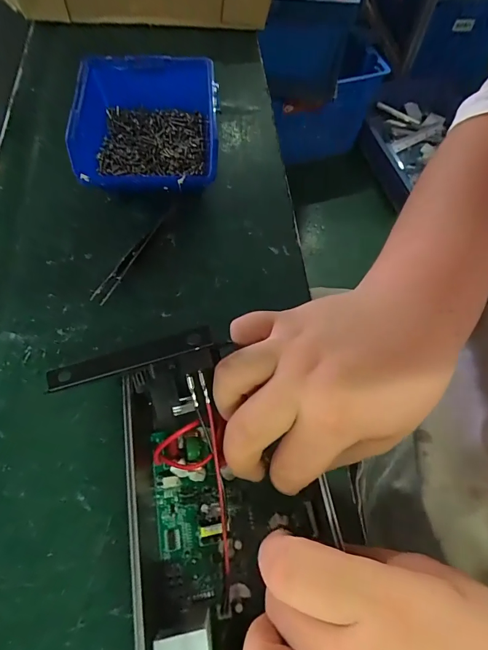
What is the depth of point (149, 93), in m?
0.32
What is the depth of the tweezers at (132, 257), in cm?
32.6
